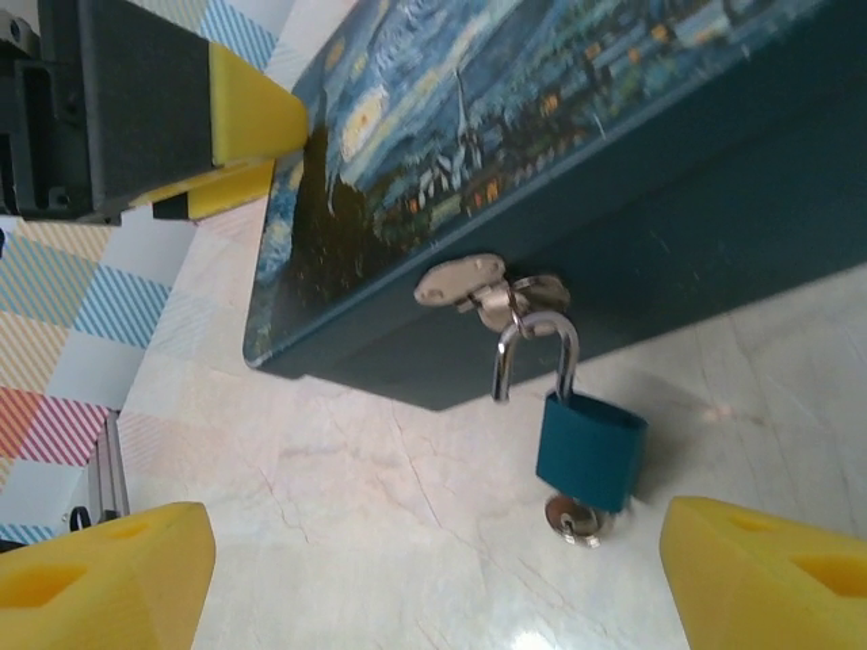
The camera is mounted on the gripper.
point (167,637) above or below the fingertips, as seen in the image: below
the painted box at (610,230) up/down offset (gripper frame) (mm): 44 up
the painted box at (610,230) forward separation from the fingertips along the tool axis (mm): 33
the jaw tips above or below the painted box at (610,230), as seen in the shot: below
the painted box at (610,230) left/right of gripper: right
